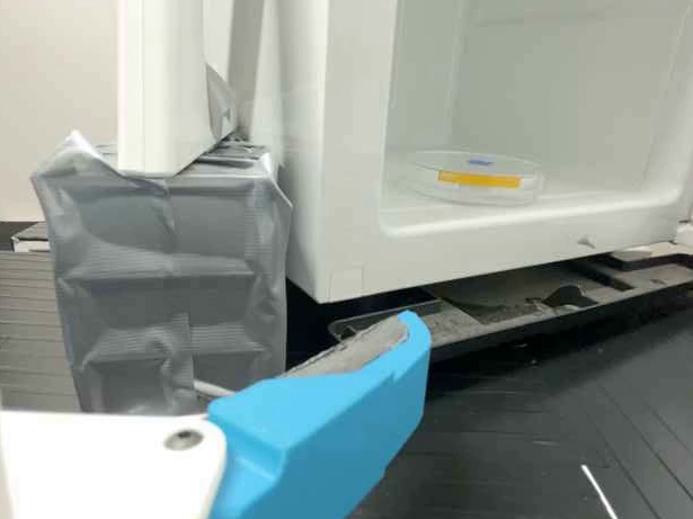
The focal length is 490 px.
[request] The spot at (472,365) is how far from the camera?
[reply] 10.3 inches
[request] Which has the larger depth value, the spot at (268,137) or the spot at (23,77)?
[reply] the spot at (23,77)
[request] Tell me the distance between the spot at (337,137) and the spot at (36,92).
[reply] 29.7 inches
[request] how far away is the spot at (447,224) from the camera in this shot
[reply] 10.5 inches
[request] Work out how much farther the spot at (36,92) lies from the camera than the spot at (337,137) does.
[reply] 21.7 inches
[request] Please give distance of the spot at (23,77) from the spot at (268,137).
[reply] 27.9 inches
